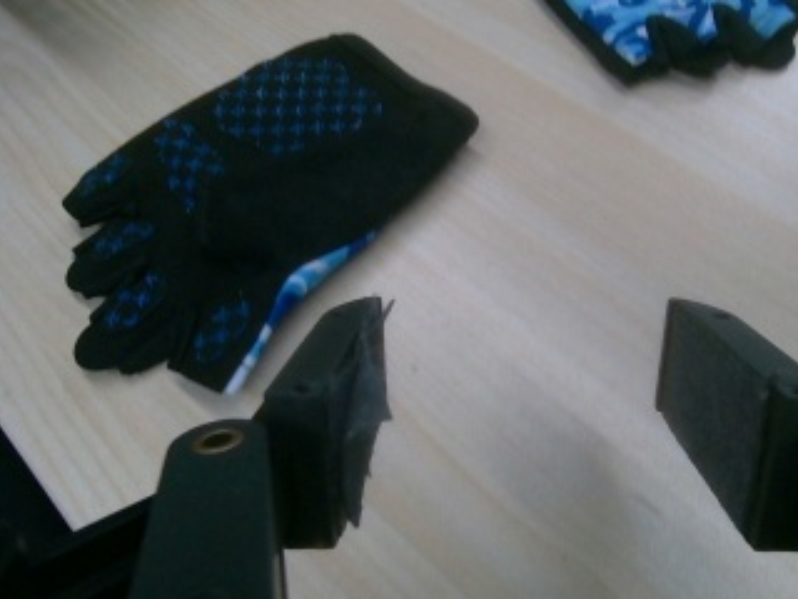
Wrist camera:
[INFO] the black glove @ (245, 188) real-world length: 133 mm.
